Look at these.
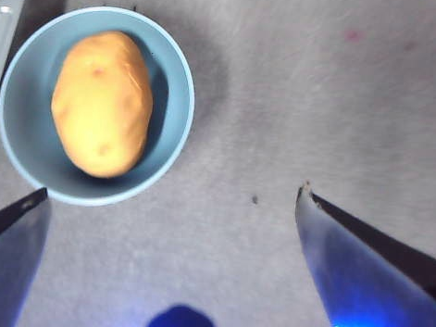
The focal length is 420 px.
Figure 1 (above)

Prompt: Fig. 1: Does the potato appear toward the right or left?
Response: Left

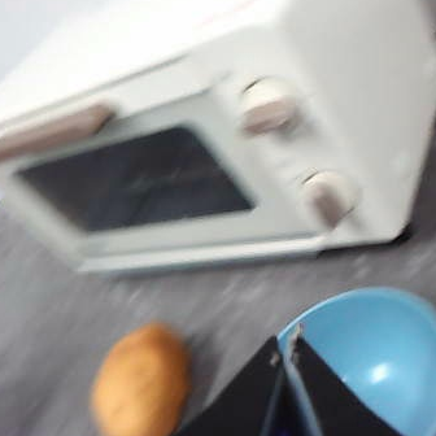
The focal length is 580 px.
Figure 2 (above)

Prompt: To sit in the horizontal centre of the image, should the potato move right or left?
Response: Right

